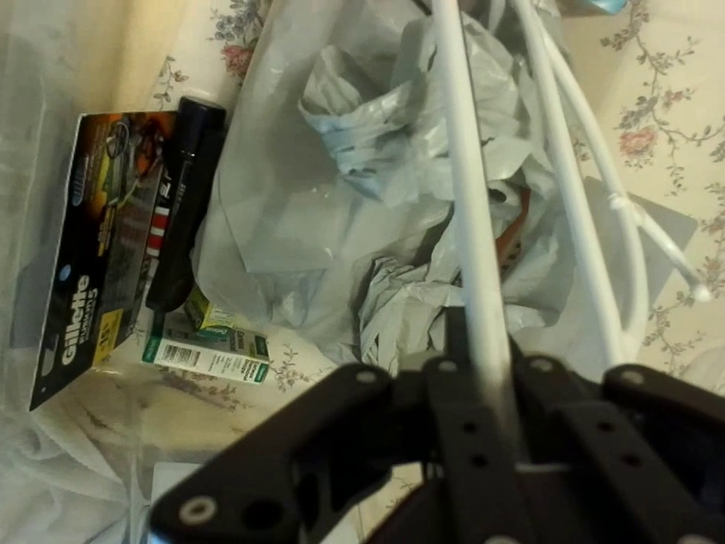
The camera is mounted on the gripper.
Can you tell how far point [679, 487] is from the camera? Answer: About 8.0 centimetres.
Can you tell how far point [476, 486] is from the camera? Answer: About 8.1 centimetres.
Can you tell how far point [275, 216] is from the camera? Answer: About 36.8 centimetres.
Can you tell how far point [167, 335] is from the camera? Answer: About 46.1 centimetres.
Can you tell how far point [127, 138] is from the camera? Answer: About 36.3 centimetres.
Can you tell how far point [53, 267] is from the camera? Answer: About 33.5 centimetres.
